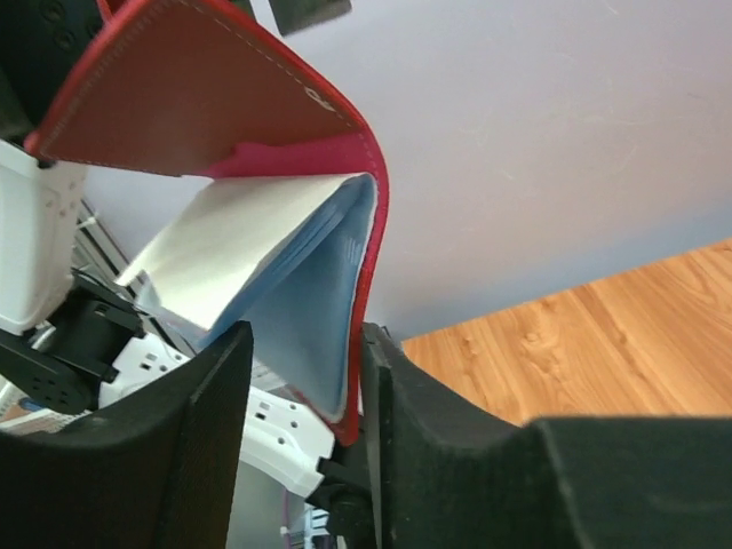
Which is the closer of the two, the spot at (396, 357) or the spot at (654, 276)? Answer: The spot at (396, 357).
Does the spot at (313, 375) appear deeper in the image than the spot at (670, 148)? Answer: No.
How much is the distance from the spot at (313, 375) to the spot at (495, 77) in mm? Answer: 513 mm.
Estimate the camera's range to the spot at (689, 150). Report lengths in mm. Answer: 637 mm.
From where this photo was taken, how far away is the spot at (495, 77) in mm? Answer: 570 mm.
